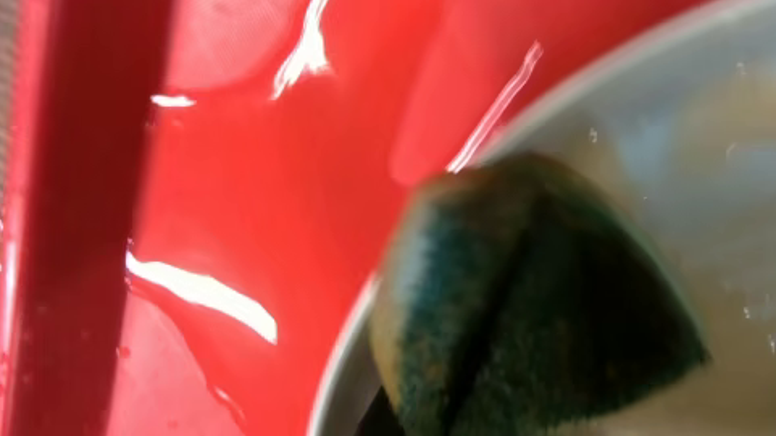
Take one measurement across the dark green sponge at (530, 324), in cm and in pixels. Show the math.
Actual size ≈ 4.1 cm
Edges: (478, 168), (564, 424)
Apparent size = √((564 - 478)² + (424 - 168)²) = 270 px
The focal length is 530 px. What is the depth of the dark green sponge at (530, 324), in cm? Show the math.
Distance from the camera = focal length × actual size / apparent size = 530 × 4.1 / 270 = 8.0 cm
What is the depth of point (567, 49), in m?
0.09
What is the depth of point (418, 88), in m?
0.09
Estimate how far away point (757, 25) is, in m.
0.08
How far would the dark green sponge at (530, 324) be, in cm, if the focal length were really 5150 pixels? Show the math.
Distance from the camera = focal length × actual size / apparent size = 5150 × 4.1 / 270 = 78.2 cm
